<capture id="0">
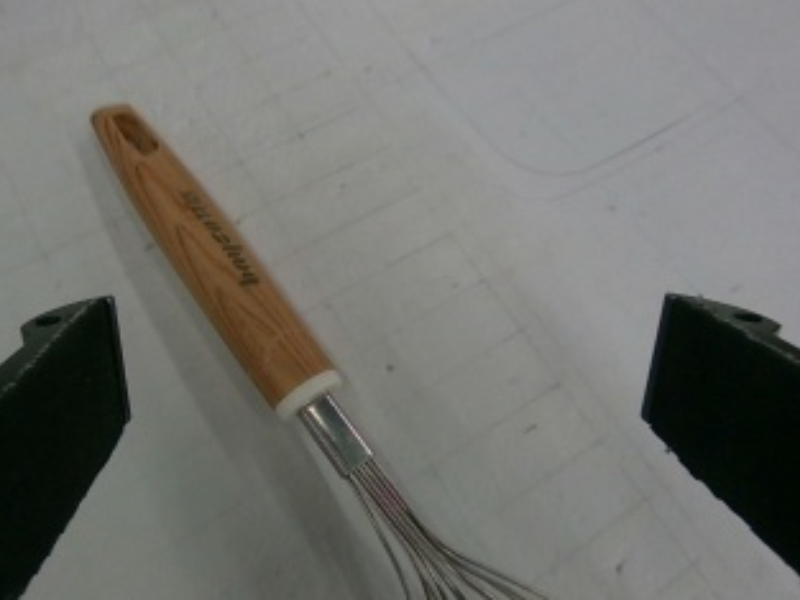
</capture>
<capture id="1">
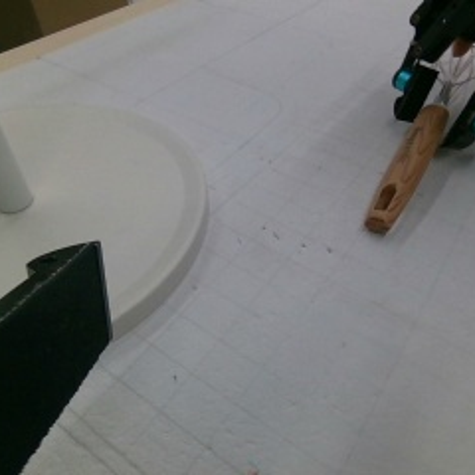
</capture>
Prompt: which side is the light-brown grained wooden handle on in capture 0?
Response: left

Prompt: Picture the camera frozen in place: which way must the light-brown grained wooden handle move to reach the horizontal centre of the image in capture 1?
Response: left

